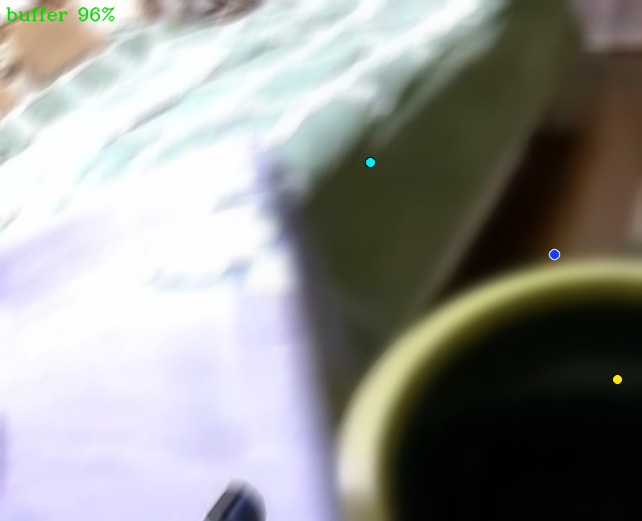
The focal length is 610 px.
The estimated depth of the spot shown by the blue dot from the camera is one hundred forty-seven centimetres.
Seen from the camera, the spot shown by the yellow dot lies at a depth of thirty-one centimetres.
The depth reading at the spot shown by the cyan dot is ninety-four centimetres.
